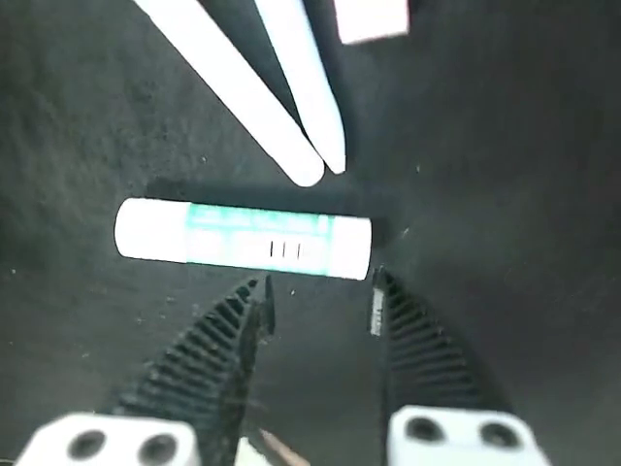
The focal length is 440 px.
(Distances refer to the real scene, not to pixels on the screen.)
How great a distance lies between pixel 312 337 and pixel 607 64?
0.14 meters

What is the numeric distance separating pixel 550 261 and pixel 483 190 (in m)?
0.04

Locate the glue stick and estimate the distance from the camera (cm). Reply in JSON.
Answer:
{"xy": [244, 238], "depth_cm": 14.5}

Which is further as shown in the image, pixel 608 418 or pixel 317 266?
pixel 608 418

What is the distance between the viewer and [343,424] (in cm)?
20.6

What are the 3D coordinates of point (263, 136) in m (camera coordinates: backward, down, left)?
(-0.134, -0.028, 0.013)

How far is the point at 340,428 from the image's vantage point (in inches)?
8.17

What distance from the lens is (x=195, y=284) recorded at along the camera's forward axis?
6.78 inches

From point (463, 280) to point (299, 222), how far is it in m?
0.07

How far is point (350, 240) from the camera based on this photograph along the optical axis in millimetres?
142

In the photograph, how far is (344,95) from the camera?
13.2 centimetres

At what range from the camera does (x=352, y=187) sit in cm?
14.7

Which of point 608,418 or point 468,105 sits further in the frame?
point 608,418

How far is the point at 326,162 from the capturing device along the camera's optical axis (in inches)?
5.60

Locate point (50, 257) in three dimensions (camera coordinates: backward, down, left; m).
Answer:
(-0.171, 0.011, 0.099)

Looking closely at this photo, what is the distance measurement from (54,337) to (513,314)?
19.1cm

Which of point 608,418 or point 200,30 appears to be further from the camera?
point 608,418

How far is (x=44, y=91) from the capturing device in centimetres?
13.9
